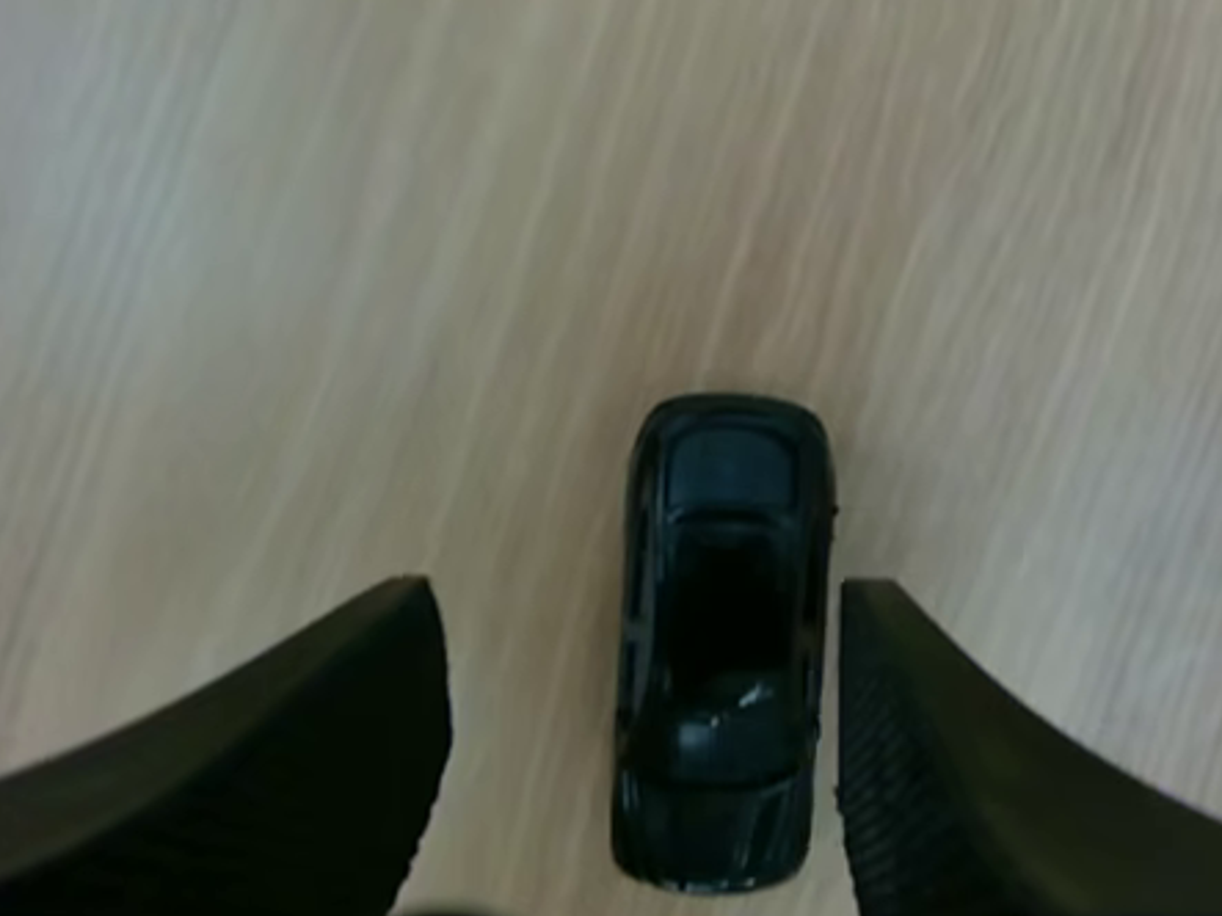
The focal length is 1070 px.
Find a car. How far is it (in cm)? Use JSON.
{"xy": [729, 475], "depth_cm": 14.0}
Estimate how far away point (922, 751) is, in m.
0.09
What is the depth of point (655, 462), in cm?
14.2
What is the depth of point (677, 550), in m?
0.14
